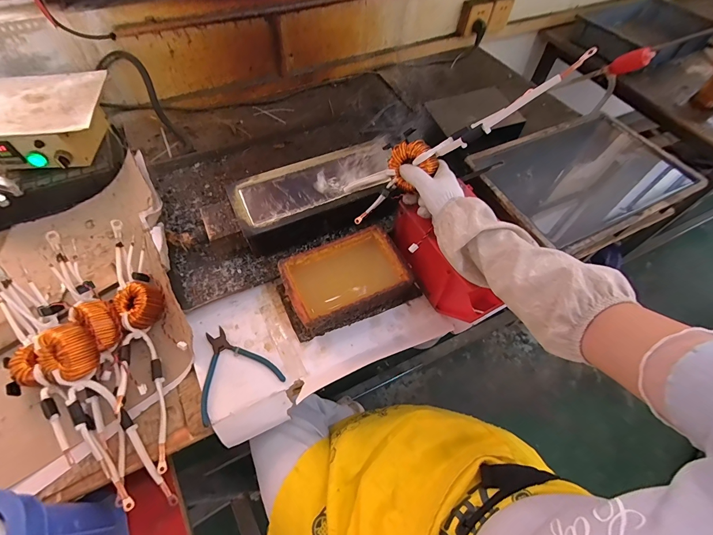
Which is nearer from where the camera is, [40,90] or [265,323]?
[265,323]

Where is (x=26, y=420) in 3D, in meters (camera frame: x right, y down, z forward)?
(-0.506, 0.234, 0.506)

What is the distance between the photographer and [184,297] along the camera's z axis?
23.04 inches

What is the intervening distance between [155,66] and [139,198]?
1.264 feet

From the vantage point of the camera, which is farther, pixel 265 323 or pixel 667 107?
pixel 667 107

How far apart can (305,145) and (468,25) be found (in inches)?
29.81

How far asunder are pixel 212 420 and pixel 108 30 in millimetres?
832

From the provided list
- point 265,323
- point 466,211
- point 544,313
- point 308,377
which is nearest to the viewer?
point 544,313

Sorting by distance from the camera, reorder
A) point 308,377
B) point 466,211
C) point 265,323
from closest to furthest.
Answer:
point 466,211
point 308,377
point 265,323

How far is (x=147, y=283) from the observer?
58.8 cm

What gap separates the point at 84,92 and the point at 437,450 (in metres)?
0.92

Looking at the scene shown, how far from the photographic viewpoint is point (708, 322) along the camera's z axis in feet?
4.29

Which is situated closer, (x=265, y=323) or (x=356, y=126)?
(x=265, y=323)

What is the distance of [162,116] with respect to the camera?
78.8cm

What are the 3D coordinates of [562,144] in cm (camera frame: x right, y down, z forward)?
(53.8, -32.1, 86.3)

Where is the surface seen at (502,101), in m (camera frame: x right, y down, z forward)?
(0.352, -0.401, 0.797)

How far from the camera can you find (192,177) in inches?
29.41

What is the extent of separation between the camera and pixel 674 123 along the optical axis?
92.7 centimetres

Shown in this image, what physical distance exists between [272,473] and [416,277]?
1.311 feet

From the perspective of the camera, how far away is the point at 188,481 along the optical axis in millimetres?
794

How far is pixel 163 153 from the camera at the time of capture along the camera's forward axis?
800mm

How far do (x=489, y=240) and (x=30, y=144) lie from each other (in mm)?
839

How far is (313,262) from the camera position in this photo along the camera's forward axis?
22.72 inches
